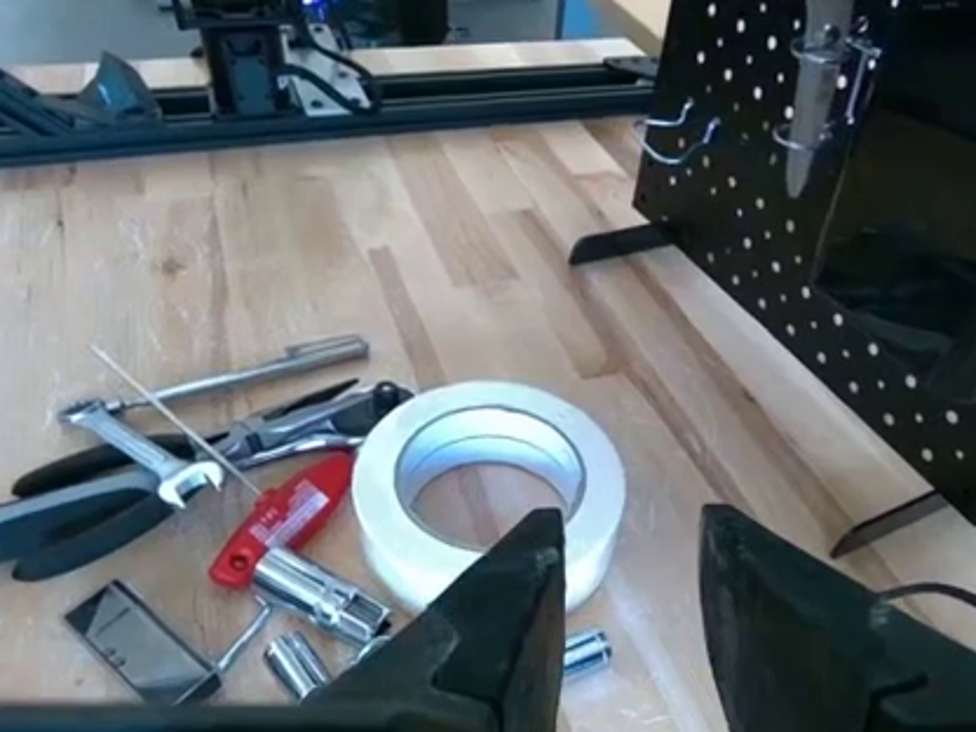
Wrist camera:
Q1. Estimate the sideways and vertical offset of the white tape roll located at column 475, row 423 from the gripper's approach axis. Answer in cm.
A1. Left 5.0 cm; down 6.8 cm.

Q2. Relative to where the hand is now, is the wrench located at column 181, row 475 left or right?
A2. Left.

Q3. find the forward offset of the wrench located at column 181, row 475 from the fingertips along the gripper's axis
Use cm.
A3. Approx. 18.6 cm.

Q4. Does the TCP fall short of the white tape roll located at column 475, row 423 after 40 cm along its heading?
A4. No.

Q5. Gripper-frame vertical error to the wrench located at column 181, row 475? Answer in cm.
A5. Down 7.6 cm.

